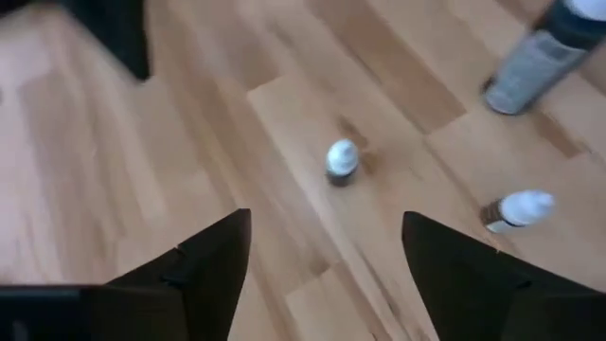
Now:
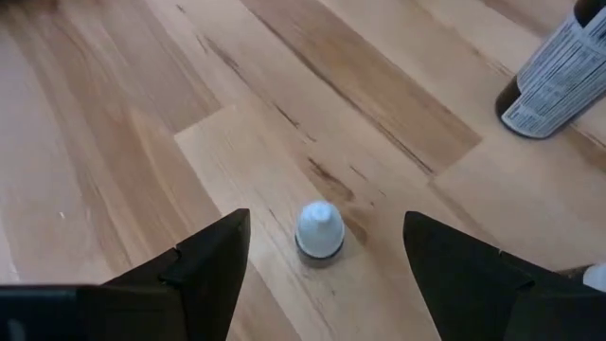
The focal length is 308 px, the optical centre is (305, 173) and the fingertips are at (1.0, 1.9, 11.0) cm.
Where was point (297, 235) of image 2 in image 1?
[329, 161]
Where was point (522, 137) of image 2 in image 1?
[496, 112]
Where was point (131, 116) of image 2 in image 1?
[215, 80]
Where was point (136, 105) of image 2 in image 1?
[220, 70]
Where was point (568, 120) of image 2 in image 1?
[529, 103]
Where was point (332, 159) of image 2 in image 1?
[355, 116]
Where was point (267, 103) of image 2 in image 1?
[313, 74]
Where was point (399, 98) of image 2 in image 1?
[410, 76]
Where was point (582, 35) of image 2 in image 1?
[532, 47]
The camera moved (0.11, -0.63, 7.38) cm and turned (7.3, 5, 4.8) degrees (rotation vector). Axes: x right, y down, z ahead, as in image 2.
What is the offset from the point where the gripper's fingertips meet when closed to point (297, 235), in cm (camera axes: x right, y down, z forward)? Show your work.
In image 1: (329, 161)
Lens distortion: small
With the camera's turn undone = (329, 161) rotated by (-7.3, -5, -4.8) degrees = (303, 199)
Shift in y = 199 - 235 = -36 px
Pixels from centre = 199 - 173 = 26 px
Depth = (focal length · move down - pixels from centre · move ahead) / shift = (308 · (-0.63) - 26 · 7.38) / (-36) = (-194.04 - 191.88) / (-36) = -385.92 / (-36) = 10.7 cm
Right of the camera = (x - centre x) · depth / focal length = (297 - 305) · 10.7 / 308 = -0.3 cm
Down from the camera = (y - centre y) · depth / focal length = (235 - 173) · 10.7 / 308 = 2.2 cm
Offset = (right, down, depth) - fingertips = (-0.3, 2.2, 10.7) - (1.0, 1.9, 11.0) = (-1.3, 0.3, -0.3) cm
Would closing now pinch that exact spot? yes
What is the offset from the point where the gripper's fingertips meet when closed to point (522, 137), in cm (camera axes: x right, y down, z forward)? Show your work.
In image 1: (496, 112)
Lens distortion: small
With the camera's turn undone = (496, 112) rotated by (-7.3, -5, -4.8) degrees = (454, 140)
Shift in x = 454 - 522 = -68 px
Pixels from centre = 454 - 305 = 149 px
Depth = (focal length · move right - pixels from centre · move ahead) / shift = (308 · 0.11 - 149 · 7.38) / (-68) = (33.88 - 1099.62) / (-68) = -1065.74 / (-68) = 15.7 cm
Right of the camera = (x - centre x) · depth / focal length = (522 - 305) · 15.7 / 308 = 11.1 cm
Down from the camera = (y - centre y) · depth / focal length = (137 - 173) · 15.7 / 308 = -1.8 cm
Offset = (right, down, depth) - fingertips = (11.1, -1.8, 15.7) - (1.0, 1.9, 11.0) = (10.1, -3.7, 4.7) cm
Would closing now pinch that exact spot? no
